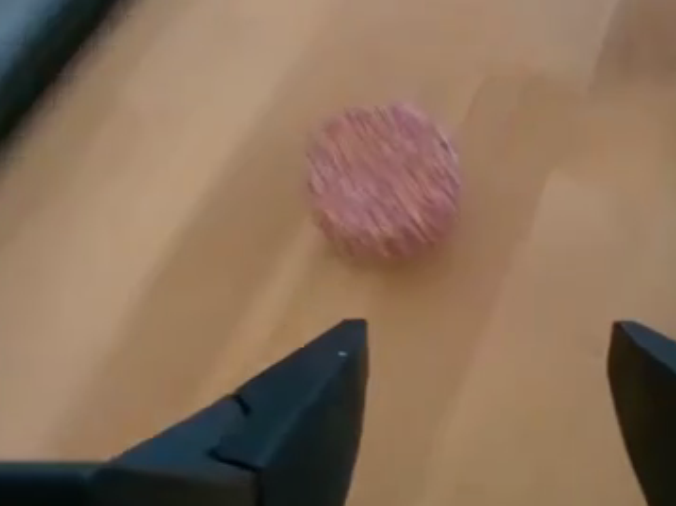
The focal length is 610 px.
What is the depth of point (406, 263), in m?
0.266
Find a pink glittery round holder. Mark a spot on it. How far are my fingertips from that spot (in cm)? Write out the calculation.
Where the fingertips would meet: pixel (487, 346), depth ≈ 11.0 cm
Pink glittery round holder: pixel (384, 178), depth ≈ 24.0 cm
Forward = object depth − fingertip depth = 24.0 − 11.0 = 13.0 cm
Right of the fingertips ≈ -2.8 cm
Down from the fingertips ≈ -4.3 cm
Straight-line distance = √(forward² + right² + down²) = √(13.0² + (-2.8)² + (-4.3)²) = 14.0 cm
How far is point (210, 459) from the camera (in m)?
0.059
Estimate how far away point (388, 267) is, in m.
0.265
